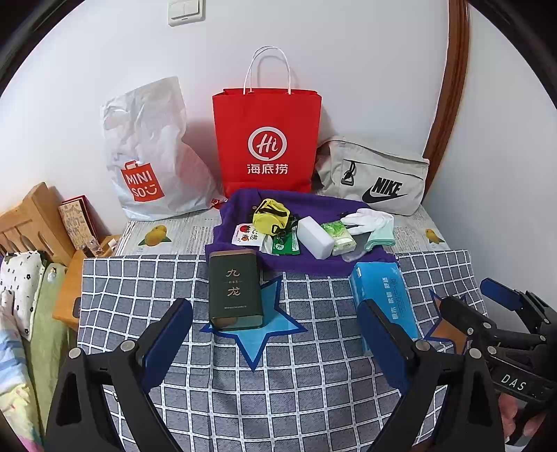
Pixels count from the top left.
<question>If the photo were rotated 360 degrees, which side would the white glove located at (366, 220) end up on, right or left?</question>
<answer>right</answer>
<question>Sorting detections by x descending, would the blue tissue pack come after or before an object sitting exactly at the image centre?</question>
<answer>before</answer>
